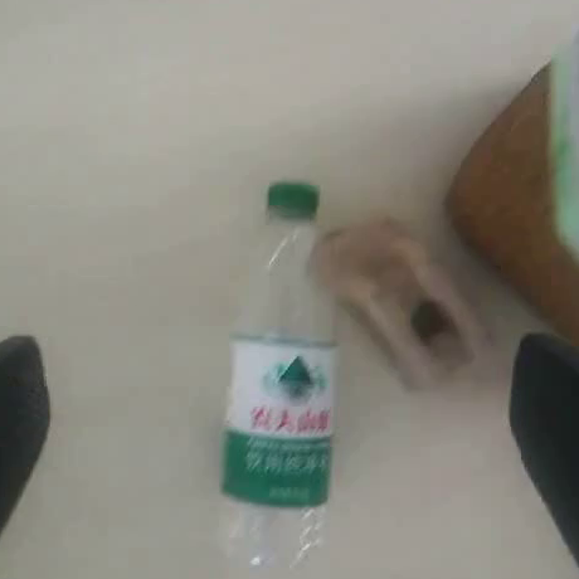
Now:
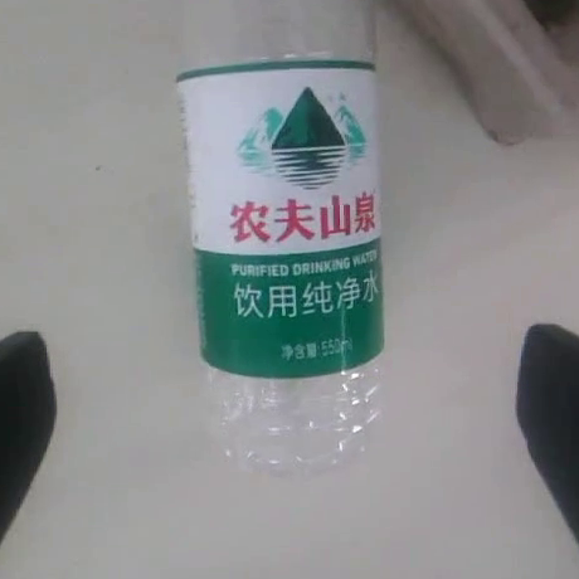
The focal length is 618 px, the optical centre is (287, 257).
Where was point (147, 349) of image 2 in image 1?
[185, 486]
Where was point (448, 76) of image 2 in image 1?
[381, 344]
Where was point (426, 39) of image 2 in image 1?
[369, 323]
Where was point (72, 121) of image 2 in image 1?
[167, 343]
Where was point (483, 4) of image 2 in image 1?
[391, 323]
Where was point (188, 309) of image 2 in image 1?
[213, 463]
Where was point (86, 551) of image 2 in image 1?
out of view
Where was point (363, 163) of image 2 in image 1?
[323, 394]
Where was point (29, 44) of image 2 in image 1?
[153, 299]
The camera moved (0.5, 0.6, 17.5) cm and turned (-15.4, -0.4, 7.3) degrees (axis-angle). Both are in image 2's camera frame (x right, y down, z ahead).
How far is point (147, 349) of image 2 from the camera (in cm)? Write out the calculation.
In image 1: (185, 486)
Lens distortion: small
Without the rotation = (185, 486) rotated by (15.4, 0.4, -7.3) degrees = (213, 321)
Disparity in x = 213 − 147 = 66 px
Pixels from centre = 213 − 287 = -74 px
Depth = (focal length × move right − pixels from centre × move ahead) ÷ disparity = (618 × 0.5 − (-74) × 17.5) ÷ 66 = (309 − (-1295)) ÷ 66 = 1604 ÷ 66 = 24.3 cm
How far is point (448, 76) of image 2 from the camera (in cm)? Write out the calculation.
In image 1: (381, 344)
Lens distortion: small
Without the rotation = (381, 344) rotated by (15.4, 0.4, -7.3) degrees = (385, 164)
Disparity in y = 164 − 76 = 88 px
Pixels from centre = 164 − 257 = -93 px
Depth = (focal length × move down − pixels from centre × move ahead) ÷ disparity = (618 × 0.6 − (-93) × 17.5) ÷ 88 = (370.8 − (-1627.5)) ÷ 88 = 1998.3 ÷ 88 = 22.7 cm
